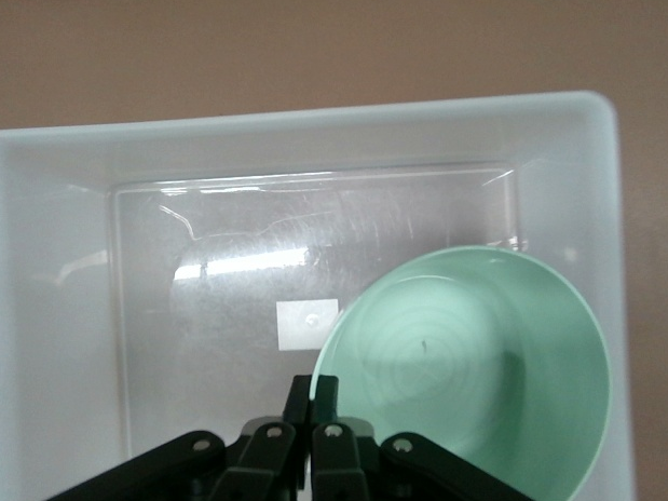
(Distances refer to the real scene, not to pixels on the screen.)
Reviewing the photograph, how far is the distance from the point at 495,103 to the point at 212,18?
226 mm

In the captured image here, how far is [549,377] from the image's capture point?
0.583 feet

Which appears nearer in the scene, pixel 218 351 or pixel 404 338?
pixel 404 338

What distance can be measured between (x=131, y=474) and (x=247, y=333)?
0.688ft

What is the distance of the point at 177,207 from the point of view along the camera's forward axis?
310 millimetres

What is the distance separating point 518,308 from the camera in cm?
18.6

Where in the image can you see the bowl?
(477, 362)

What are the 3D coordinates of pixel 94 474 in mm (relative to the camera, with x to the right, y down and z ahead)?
(-165, 154, 285)

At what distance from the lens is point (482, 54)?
0.300m

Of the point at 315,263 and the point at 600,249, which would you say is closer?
the point at 600,249

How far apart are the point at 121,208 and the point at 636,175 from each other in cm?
37.5

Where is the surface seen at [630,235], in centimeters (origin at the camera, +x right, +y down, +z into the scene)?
(21.2, -1.0, 29.3)

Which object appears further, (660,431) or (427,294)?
(660,431)

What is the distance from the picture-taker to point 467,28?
0.301 m

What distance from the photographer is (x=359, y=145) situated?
255 mm

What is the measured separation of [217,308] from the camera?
12.13 inches

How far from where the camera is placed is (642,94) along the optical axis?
294 millimetres

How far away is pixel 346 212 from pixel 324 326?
0.085 metres
